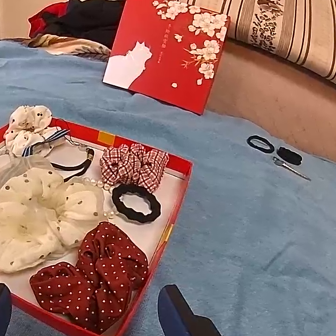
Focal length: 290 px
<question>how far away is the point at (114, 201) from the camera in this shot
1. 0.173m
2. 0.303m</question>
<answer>2</answer>
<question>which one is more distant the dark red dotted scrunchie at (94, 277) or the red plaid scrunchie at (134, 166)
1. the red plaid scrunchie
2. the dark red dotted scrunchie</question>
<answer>1</answer>
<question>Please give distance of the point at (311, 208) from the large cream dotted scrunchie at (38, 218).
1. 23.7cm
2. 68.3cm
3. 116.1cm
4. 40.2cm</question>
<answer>4</answer>
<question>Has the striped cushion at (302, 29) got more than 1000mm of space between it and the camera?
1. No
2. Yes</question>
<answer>1</answer>
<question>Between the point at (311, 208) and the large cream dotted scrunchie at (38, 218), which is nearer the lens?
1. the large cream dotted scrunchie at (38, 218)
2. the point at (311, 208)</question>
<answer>1</answer>
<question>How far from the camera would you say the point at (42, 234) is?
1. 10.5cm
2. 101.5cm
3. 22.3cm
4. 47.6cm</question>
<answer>3</answer>
